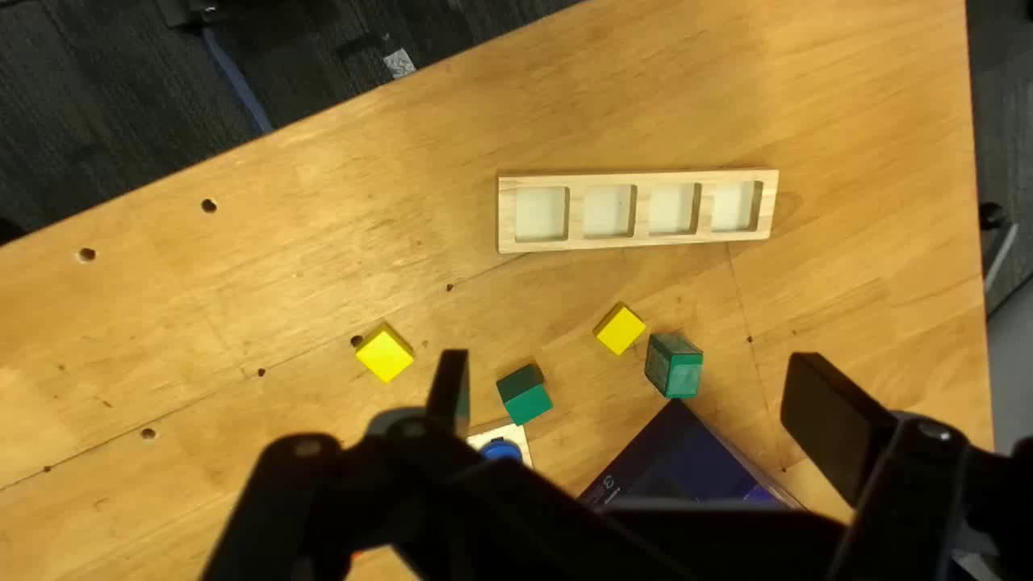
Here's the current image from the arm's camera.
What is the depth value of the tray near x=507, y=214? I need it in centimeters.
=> 40.7 cm
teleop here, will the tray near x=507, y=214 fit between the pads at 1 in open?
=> no
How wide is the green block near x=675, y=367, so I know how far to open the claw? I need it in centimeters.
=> 4.4 cm
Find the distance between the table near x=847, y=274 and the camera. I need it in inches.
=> 19.6 in
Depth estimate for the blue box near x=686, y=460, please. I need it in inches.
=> 17.6 in
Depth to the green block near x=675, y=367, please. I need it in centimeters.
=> 44.4 cm
